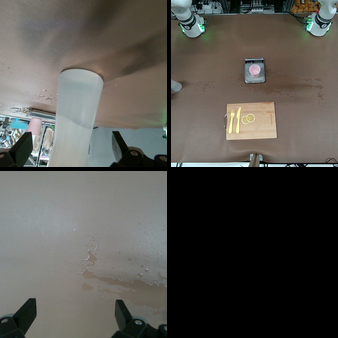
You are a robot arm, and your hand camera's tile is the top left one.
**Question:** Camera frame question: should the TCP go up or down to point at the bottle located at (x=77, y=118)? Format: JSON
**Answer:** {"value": "up"}

